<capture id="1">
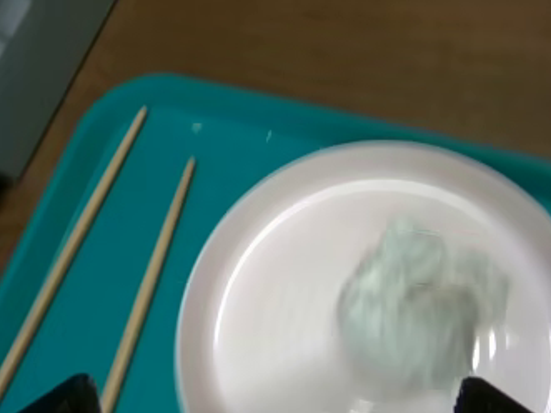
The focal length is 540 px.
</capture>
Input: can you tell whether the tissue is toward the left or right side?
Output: right
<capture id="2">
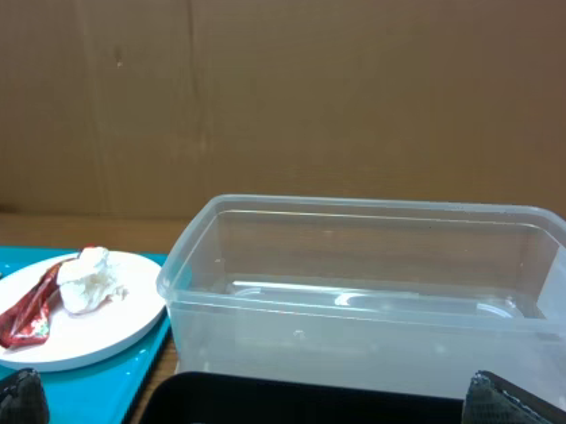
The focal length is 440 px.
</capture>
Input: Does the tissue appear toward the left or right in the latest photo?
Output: left
